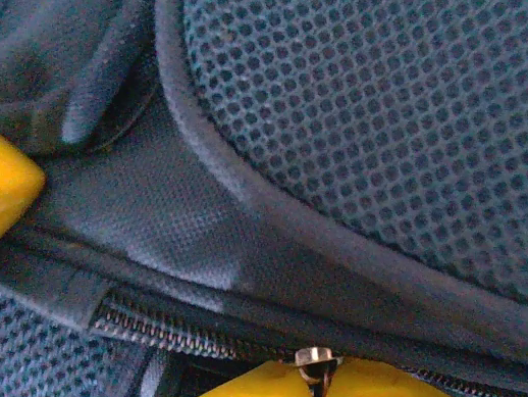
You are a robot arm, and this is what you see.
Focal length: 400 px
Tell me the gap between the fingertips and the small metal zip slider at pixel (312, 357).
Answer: 16 mm
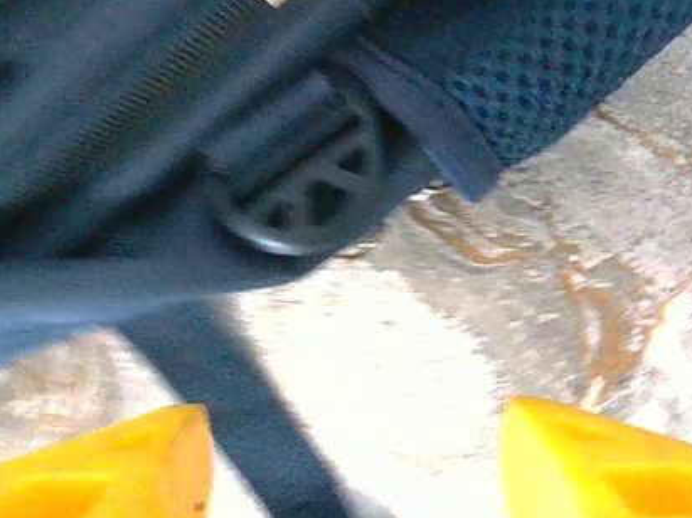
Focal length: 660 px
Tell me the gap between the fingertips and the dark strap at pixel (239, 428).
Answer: 104 mm
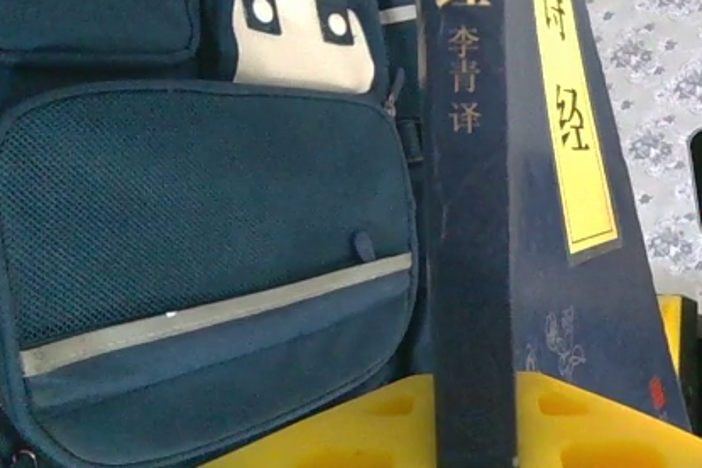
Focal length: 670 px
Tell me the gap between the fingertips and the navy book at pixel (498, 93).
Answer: 50 mm
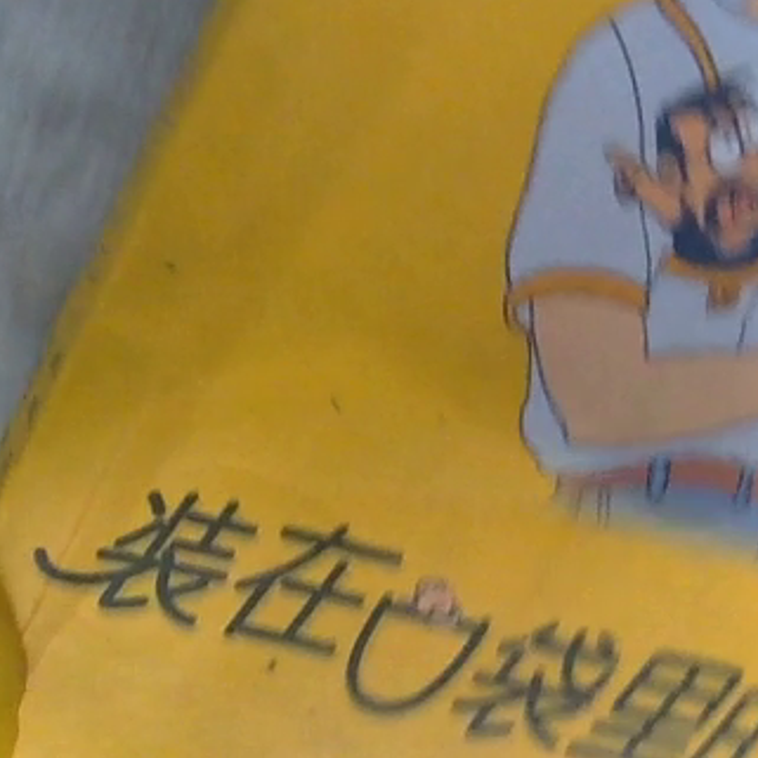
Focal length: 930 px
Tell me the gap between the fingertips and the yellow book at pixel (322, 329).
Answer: 33 mm
